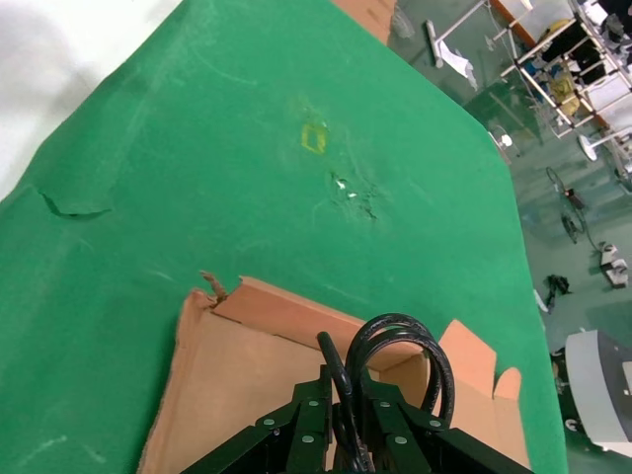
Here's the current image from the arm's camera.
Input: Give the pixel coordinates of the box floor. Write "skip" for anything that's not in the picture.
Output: (248, 386)
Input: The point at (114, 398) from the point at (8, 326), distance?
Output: Approximately 0.071 m
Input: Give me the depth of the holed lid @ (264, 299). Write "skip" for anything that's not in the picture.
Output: skip
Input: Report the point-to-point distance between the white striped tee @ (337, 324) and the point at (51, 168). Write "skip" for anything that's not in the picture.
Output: skip
